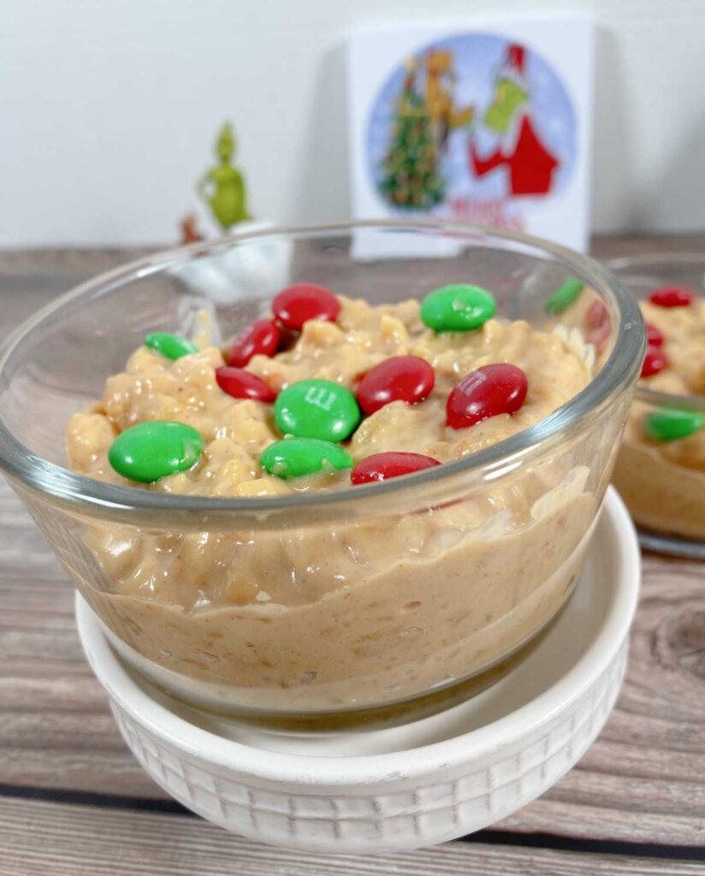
The estimated depth of the white ceramic stand near x=400, y=760 from the camera is 18.6 cm.
In this photo, of the green grinch figurine near x=224, y=184 and the red m&m candy near x=390, y=466, the more distant one is the green grinch figurine.
Between point x=26, y=94 and point x=281, y=708, the nearer to the camera turns out to be point x=281, y=708.
Point x=629, y=139 sits deeper in the scene than point x=42, y=476, by 25.9 cm.
The range from the camera to the creamy pudding dessert near x=338, y=441 is 21.1 cm.
Measured point to point, the green grinch figurine near x=224, y=184 and the creamy pudding dessert near x=338, y=441 are 23.1 cm apart.
The green m&m candy near x=155, y=450 has a depth from the camera of 20.1 cm.
